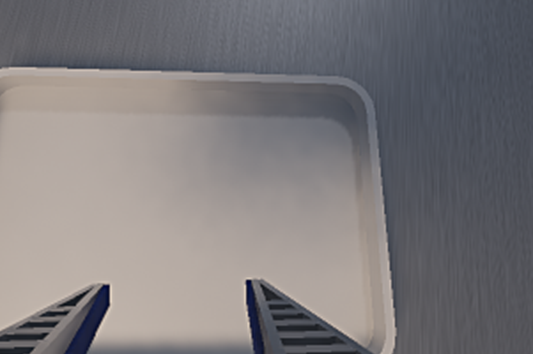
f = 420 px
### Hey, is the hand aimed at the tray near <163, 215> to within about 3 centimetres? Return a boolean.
true

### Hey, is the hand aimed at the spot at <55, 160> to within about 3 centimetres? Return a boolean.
false

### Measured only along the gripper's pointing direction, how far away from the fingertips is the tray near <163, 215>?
approx. 6.9 centimetres

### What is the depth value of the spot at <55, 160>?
approx. 18.3 centimetres

